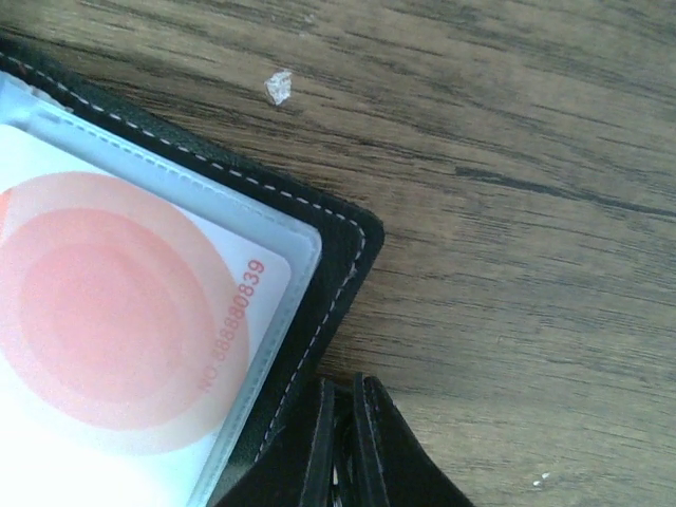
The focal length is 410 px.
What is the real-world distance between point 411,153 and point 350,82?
0.060ft

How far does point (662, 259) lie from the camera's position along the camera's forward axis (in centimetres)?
9.5

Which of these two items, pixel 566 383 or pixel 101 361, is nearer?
pixel 101 361

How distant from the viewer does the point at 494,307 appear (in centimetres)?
9.5

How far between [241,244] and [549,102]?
6.8cm

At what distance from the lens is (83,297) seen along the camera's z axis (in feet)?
0.247

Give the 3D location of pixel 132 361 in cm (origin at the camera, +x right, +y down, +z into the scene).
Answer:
(-4.0, 2.1, 8.0)

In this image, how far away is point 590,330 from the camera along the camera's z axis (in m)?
0.099

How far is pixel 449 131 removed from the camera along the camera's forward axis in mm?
83

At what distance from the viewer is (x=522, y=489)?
0.112 meters

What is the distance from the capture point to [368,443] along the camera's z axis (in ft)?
0.215

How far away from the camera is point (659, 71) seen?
0.270 ft

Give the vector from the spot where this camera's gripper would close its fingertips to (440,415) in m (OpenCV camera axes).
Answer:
(0.025, 0.006, 0.008)

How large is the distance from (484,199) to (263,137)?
0.047m

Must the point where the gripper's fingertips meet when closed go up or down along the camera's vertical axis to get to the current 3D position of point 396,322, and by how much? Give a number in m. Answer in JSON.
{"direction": "up", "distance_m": 0.019}

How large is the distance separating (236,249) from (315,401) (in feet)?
0.107

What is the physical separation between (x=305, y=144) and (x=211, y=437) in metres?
0.065

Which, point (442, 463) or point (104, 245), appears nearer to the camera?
point (104, 245)

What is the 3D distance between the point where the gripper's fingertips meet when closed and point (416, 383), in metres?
0.019

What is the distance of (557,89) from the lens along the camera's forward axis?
8.2cm

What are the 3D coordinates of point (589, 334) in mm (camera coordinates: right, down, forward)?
(62, 20, 99)

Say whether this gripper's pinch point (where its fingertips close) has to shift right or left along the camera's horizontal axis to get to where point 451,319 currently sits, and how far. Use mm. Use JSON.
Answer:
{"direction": "right", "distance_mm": 25}

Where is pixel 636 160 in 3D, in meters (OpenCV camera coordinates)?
(0.064, -0.020, 0.087)

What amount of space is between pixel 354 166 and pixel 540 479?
9.9 centimetres
